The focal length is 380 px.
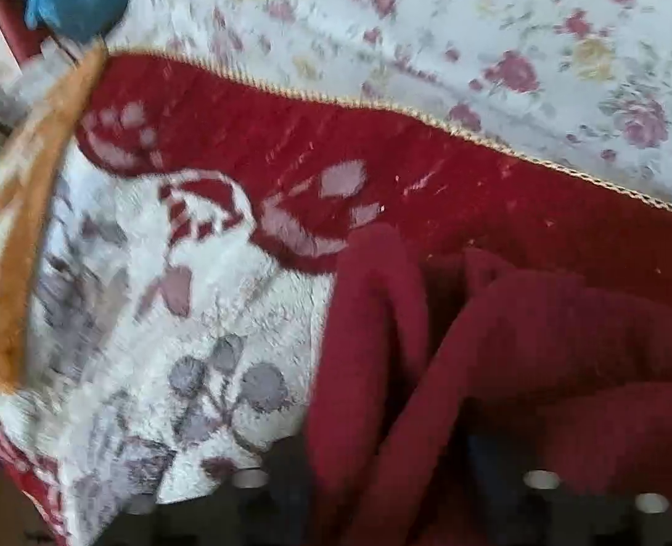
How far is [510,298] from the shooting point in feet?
0.376

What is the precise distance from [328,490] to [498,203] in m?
0.171

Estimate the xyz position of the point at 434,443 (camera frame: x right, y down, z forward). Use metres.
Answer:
(0.025, 0.044, 0.088)

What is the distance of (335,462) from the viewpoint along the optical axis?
8.5 centimetres

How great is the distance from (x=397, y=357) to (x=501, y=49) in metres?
0.181

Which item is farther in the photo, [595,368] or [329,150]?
[329,150]

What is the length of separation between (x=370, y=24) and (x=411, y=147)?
93 mm

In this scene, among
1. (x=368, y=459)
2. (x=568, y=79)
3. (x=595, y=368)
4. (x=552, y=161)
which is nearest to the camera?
(x=368, y=459)

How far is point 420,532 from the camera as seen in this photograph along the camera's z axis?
0.083m

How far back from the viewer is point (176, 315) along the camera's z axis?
0.243 meters

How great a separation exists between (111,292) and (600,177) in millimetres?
388

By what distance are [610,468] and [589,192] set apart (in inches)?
6.20

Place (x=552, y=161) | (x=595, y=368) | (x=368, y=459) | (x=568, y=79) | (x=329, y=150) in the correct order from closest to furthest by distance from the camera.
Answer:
(x=368, y=459) → (x=595, y=368) → (x=568, y=79) → (x=552, y=161) → (x=329, y=150)

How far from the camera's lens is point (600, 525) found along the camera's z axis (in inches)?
1.92

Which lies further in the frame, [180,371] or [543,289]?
[180,371]

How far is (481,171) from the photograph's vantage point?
20.9 centimetres

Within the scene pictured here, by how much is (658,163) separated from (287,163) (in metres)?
0.246

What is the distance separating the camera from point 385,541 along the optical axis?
0.256 feet

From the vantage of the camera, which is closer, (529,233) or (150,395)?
(529,233)

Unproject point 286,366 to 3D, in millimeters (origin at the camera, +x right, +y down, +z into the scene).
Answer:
(-25, 45, 180)

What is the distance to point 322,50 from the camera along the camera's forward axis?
0.256m

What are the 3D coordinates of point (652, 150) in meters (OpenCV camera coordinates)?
(0.165, -0.072, 0.143)

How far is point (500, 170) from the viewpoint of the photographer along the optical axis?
0.205m
